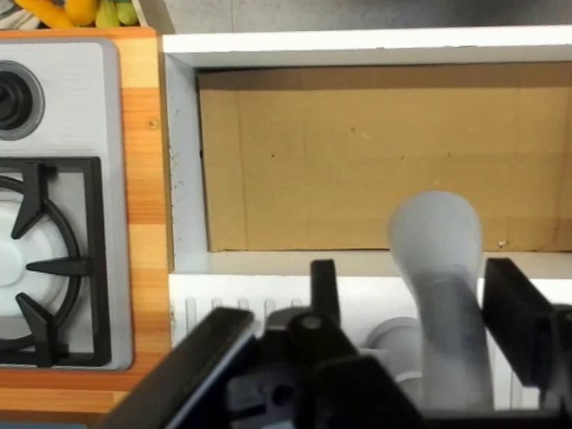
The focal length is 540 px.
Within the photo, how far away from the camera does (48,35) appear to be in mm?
372

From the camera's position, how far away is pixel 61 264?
362 millimetres

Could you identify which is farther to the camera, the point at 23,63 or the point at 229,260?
the point at 229,260

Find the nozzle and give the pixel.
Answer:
[439,240]

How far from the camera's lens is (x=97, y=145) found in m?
0.367

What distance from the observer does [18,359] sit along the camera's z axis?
377 mm

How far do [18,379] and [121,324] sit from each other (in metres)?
0.095

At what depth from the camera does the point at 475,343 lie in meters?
0.145

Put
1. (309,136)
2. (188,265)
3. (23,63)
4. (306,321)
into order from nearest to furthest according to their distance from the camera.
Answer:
(306,321)
(23,63)
(188,265)
(309,136)

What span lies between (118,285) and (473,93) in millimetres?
306

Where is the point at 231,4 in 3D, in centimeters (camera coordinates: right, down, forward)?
(-9.3, -36.4, 96.3)

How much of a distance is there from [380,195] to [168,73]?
19.0cm

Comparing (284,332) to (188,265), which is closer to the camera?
(284,332)

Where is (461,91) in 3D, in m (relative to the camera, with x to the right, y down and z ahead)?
(0.141, -0.098, 0.427)

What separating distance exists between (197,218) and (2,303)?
5.99 inches

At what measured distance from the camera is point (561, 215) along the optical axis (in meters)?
0.429

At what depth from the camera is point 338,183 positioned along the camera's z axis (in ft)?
1.492

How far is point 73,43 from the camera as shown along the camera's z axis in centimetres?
35.9
